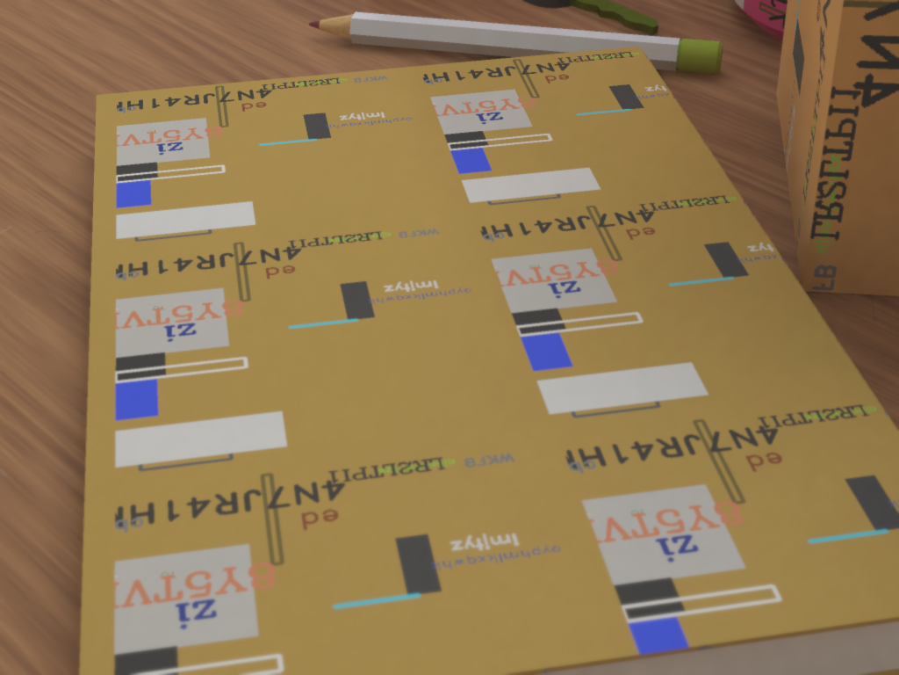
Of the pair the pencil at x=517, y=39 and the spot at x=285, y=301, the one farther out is the pencil at x=517, y=39.
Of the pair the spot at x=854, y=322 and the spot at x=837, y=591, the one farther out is the spot at x=854, y=322.
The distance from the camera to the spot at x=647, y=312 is 29.4 centimeters.
